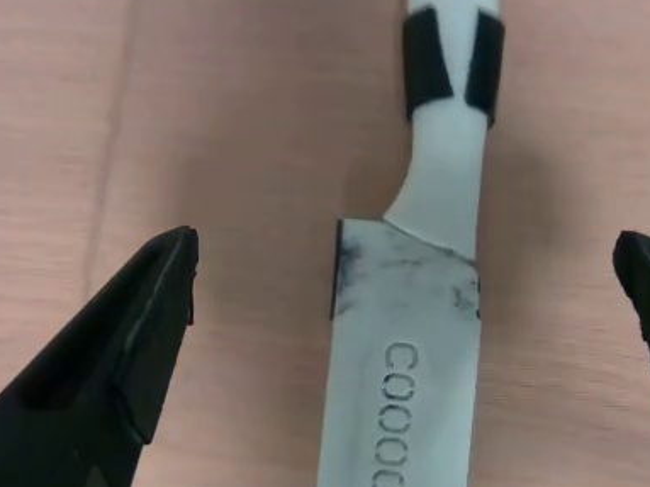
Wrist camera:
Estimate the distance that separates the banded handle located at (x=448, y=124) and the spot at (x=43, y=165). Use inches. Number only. 5.3
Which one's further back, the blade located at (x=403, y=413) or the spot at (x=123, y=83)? spot at (x=123, y=83)
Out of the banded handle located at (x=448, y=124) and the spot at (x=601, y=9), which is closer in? banded handle located at (x=448, y=124)
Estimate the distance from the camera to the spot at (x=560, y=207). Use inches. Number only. 7.0
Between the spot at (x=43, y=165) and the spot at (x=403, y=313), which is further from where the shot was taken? spot at (x=43, y=165)
